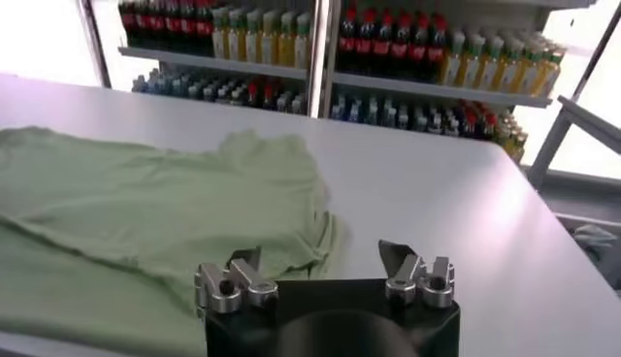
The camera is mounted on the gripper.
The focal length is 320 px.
Give the 3D distance separating point x=401, y=113 and point x=223, y=26. [centimeters]
85.6
I need the actual distance from point x=119, y=317 to point x=57, y=339, not the on-screen one. [centimeters]
4.8
I need the actual distance from point x=521, y=331 to point x=584, y=185, not the on-screen one. [centimeters]
221.7
In this picture, how far from the camera is point x=584, y=185 (centimeters)?
197.4
What depth would a depth sensor at the camera report for point x=119, y=317 (centimeters)?
28.8
I'd like the distance from the camera to point x=521, y=331. [centimeters]
31.8
Please compare point x=223, y=26 and point x=540, y=335 and say which is nearer to the camera.
point x=540, y=335
is point x=57, y=339 nearer to camera compared to point x=401, y=113
Answer yes or no.
Yes.
